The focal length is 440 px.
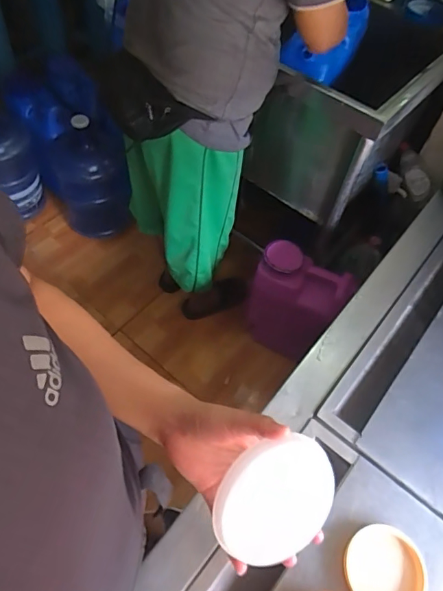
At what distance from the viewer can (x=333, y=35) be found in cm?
84.1

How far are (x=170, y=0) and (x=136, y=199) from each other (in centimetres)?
58.3

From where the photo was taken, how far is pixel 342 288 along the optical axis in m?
1.278

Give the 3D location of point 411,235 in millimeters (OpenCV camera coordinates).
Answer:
(469, -148, 1079)

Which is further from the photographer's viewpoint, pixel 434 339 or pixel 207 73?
pixel 434 339

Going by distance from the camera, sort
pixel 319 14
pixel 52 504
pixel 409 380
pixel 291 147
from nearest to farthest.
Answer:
pixel 52 504 → pixel 319 14 → pixel 409 380 → pixel 291 147

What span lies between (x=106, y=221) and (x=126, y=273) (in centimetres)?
21.4

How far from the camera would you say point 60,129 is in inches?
61.36

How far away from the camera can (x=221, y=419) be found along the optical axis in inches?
14.99

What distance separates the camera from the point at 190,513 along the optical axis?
29.28 inches

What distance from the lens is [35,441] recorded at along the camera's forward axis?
21.5 centimetres

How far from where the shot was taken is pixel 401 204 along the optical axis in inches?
58.70

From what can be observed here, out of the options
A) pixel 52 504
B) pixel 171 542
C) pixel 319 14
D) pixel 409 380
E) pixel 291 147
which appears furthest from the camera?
pixel 291 147

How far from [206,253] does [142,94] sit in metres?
0.447

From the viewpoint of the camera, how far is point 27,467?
0.685 ft

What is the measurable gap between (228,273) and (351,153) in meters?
0.791

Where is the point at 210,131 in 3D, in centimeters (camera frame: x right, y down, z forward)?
(-2.4, -35.5, 94.3)

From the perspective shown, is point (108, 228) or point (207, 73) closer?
point (207, 73)

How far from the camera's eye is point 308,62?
3.647ft

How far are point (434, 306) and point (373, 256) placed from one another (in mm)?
536

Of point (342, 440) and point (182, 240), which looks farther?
point (182, 240)

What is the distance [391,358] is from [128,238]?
1.118 m

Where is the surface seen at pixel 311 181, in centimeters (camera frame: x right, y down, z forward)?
(25.8, -32.7, 124.9)
